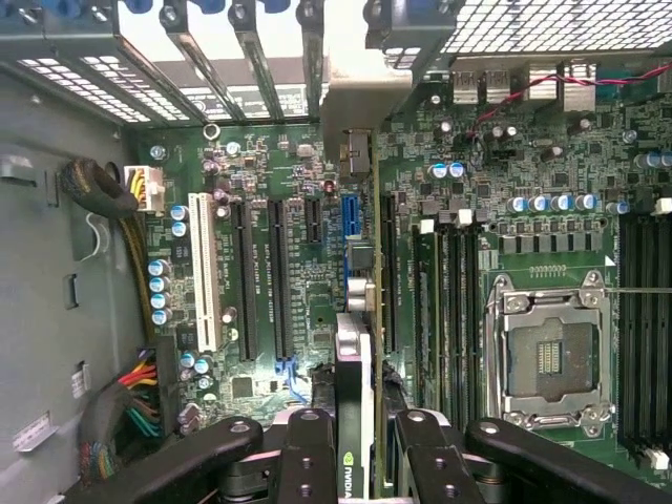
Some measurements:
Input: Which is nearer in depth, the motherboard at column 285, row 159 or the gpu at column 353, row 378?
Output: the gpu
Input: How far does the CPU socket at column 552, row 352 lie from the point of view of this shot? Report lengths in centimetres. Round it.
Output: 24 centimetres
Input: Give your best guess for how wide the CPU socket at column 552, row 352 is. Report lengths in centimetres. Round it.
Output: 8 centimetres
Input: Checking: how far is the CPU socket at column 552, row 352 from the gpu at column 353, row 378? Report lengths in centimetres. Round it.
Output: 17 centimetres
